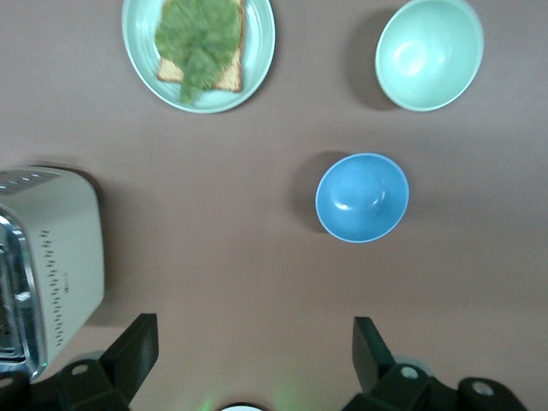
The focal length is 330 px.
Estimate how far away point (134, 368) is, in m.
0.128
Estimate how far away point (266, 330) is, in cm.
61.2
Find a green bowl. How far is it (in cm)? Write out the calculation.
Pixel: (431, 43)
Edges: (376, 55), (481, 55)
Size in the image = 481 - 376 = 105 px
Real size ≈ 13.3 cm
Depth = focal length * real size / size in the image = 330 * 13.3 / 105 = 41.8 cm
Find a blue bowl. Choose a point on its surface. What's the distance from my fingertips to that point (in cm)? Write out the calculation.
Where the fingertips would meet: pixel (255, 334), depth ≈ 16.4 cm
Blue bowl: pixel (362, 194), depth ≈ 52.3 cm
Forward = object depth - fingertip depth = 52.3 - 16.4 = 35.9 cm
Right of the fingertips ≈ 14.6 cm
Down from the fingertips ≈ -8.5 cm
Straight-line distance = sqrt(forward^2 + right^2 + down^2) = sqrt(35.9^2 + 14.6^2 + (-8.5)^2) = 39.7 cm
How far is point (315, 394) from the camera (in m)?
0.662
